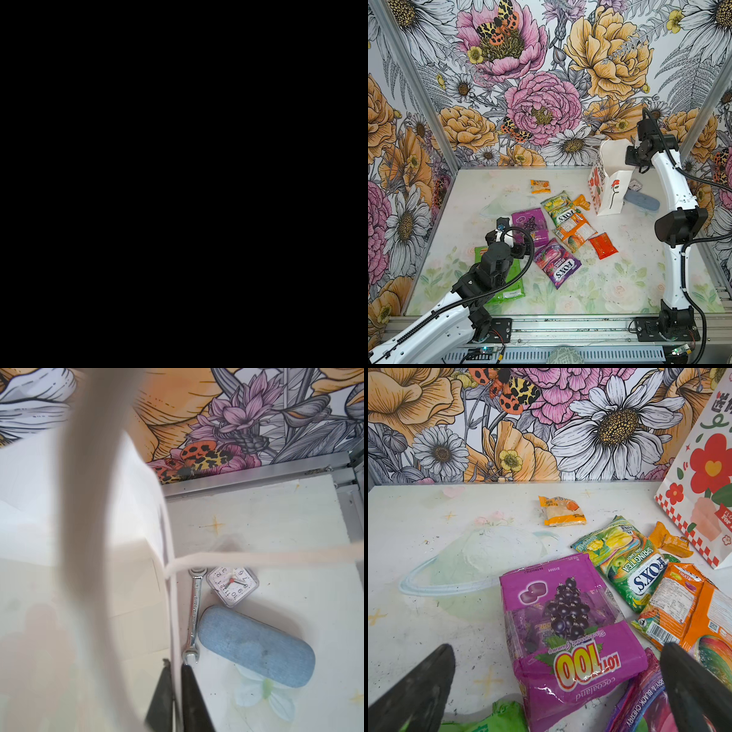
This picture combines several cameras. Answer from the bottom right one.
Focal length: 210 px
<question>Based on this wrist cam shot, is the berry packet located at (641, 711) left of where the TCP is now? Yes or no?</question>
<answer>No</answer>
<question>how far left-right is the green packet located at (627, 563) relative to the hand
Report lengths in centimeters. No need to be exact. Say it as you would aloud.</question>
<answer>Right twelve centimetres</answer>
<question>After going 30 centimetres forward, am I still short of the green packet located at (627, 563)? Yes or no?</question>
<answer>No</answer>
